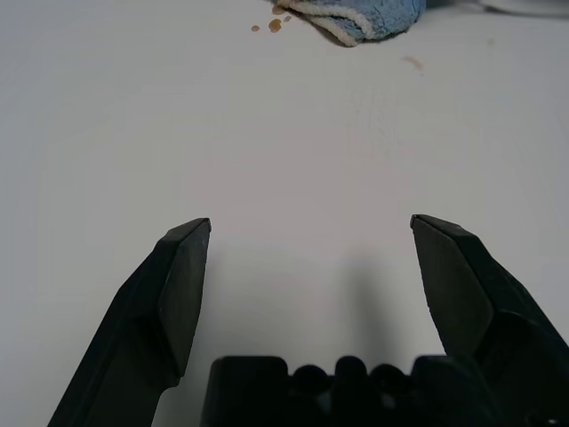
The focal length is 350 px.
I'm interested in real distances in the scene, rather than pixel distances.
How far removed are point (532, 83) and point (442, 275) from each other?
263 millimetres

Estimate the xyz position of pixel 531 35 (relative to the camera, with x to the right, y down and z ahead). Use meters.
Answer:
(0.223, -0.162, 0.317)

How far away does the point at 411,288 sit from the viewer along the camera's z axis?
0.178 meters

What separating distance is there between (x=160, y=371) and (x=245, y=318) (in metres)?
0.081

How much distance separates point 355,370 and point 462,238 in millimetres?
54

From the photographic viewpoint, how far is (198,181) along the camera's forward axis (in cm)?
21.1

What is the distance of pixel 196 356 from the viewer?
158 mm

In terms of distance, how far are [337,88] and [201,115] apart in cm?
10.4

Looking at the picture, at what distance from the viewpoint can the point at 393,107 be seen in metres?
0.256

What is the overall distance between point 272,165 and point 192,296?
5.15 inches

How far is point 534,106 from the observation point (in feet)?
0.861

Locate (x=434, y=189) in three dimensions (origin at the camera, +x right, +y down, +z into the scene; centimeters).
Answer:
(9.1, -1.6, 21.5)

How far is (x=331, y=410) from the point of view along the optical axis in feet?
0.184

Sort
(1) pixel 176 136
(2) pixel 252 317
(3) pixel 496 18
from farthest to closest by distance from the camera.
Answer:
(3) pixel 496 18 → (1) pixel 176 136 → (2) pixel 252 317

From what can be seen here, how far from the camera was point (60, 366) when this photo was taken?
151mm

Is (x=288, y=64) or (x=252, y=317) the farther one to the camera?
(x=288, y=64)

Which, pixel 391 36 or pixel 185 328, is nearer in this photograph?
pixel 185 328

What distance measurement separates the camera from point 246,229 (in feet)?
0.637

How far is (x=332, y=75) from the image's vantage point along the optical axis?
27.6 cm

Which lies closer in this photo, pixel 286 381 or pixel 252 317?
pixel 286 381

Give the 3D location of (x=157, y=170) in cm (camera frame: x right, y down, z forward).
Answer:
(-7.8, -2.7, 21.6)

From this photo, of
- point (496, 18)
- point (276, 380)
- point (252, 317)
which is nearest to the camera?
point (276, 380)
